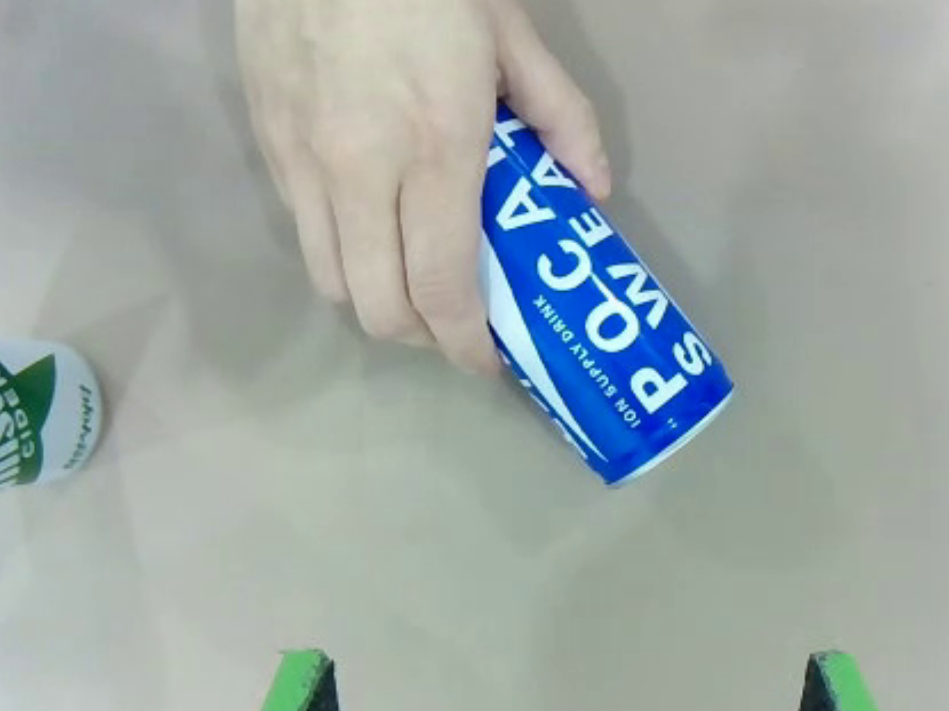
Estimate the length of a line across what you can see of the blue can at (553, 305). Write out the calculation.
Physical span ≈ 4.7 cm
Edge pixels: (501, 347), (628, 246)
Span in the image = sqrt((628 - 501)^2 + (347 - 246)^2) = 162 px
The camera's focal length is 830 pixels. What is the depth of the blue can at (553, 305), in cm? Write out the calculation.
Depth = focal length * physical span / span in the image = 830 * 4.7 / 162 = 24.1 cm
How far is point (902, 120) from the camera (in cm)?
27.5
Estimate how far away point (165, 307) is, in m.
0.271
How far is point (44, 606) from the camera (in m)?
0.278
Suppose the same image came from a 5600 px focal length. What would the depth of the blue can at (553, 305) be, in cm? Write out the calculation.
Depth = focal length * physical span / span in the image = 5600 * 4.7 / 162 = 162.5 cm
